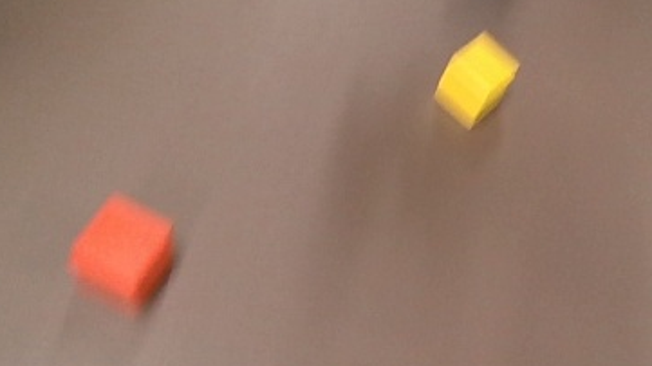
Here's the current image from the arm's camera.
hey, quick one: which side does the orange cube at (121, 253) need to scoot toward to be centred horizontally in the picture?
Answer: Right
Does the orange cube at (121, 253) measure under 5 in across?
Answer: Yes
